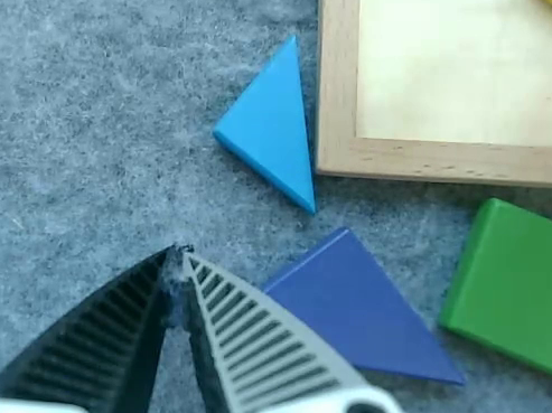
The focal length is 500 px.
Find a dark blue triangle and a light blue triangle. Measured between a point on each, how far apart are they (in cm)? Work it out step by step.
Dark blue triangle: pixel (356, 306), depth ~ 11.9 cm
Light blue triangle: pixel (273, 132), depth ~ 12.7 cm
Gap across the image ~ 4.5 cm
Depth gap = 12.7 - 11.9 = 0.8 cm
Distance = sqrt(gap across the image**2 + depth gap**2) = sqrt(4.5**2 + 0.8**2) = 4.6 cm
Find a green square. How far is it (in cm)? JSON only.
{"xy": [510, 283], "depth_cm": 11.9}
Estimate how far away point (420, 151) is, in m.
0.12
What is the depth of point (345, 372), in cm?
8.2
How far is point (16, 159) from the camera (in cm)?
14.0
